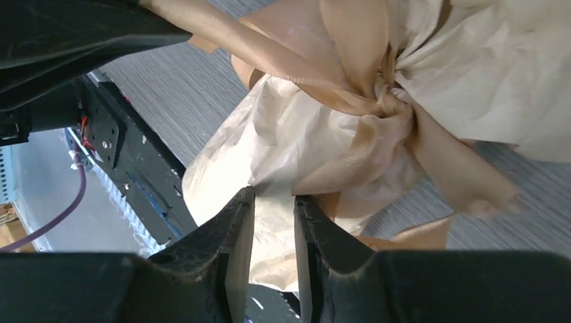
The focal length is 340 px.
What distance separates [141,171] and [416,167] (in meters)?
0.313

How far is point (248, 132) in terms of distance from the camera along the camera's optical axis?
0.149 metres

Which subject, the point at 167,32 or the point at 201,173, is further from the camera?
the point at 201,173

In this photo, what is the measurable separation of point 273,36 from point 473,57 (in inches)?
3.07

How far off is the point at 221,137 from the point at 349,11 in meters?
0.100

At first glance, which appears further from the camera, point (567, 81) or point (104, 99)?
point (104, 99)

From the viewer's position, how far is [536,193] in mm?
147

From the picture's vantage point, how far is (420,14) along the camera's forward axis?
116 mm

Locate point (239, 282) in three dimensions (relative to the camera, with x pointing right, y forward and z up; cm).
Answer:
(-1.4, 10.3, -3.7)

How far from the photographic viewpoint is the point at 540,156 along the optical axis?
0.265 feet

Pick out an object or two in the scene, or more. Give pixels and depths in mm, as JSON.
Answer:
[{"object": "ribbon", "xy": [341, 98], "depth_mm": 118}]

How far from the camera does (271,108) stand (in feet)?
0.491

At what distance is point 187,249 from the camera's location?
0.077m

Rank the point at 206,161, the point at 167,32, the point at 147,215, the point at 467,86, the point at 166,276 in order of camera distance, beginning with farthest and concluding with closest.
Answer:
the point at 147,215, the point at 206,161, the point at 167,32, the point at 467,86, the point at 166,276

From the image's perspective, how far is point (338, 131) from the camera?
5.14 inches

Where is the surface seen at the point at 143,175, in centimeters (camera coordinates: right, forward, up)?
(-15.4, 36.0, -1.5)

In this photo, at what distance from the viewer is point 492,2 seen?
91 millimetres
